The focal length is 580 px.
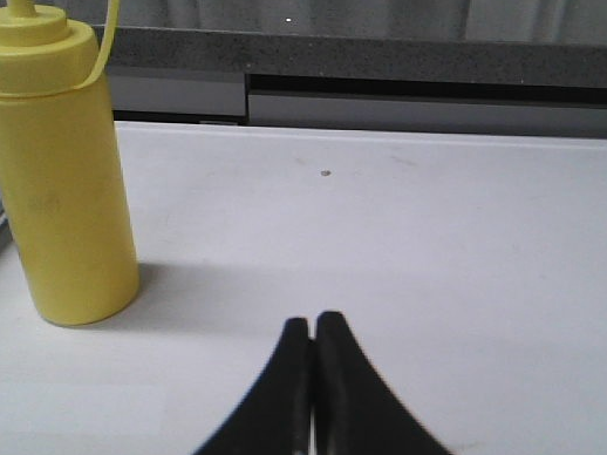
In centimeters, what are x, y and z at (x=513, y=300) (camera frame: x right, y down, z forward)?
(13.3, 4.6, 36.7)

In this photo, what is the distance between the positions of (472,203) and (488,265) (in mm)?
81

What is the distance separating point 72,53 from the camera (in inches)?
10.40

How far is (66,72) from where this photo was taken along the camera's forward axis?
0.869 ft

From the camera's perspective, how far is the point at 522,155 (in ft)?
1.735

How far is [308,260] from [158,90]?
0.278m

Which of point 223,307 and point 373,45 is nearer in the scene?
point 223,307

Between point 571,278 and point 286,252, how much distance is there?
19.2 cm

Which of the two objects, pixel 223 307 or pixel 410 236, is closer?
pixel 223 307

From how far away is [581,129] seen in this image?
0.568 meters

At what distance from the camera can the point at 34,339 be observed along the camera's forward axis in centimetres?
33.4

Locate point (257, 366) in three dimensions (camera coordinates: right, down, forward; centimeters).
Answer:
(-2.5, 7.6, 32.1)

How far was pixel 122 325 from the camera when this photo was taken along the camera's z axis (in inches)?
13.56

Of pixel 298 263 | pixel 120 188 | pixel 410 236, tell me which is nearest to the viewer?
pixel 120 188

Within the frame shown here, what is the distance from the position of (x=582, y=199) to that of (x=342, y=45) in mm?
244

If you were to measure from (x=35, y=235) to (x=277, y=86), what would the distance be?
1.065 feet

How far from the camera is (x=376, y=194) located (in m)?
0.473

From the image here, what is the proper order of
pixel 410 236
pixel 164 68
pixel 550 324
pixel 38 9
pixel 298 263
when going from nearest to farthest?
pixel 38 9 < pixel 550 324 < pixel 298 263 < pixel 410 236 < pixel 164 68

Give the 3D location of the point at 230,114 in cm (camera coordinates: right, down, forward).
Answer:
(-7.5, -11.6, 58.6)

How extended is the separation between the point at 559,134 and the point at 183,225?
38.4cm

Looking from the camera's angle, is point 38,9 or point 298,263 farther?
point 298,263

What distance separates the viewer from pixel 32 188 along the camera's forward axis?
287 mm

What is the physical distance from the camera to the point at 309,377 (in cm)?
9.2
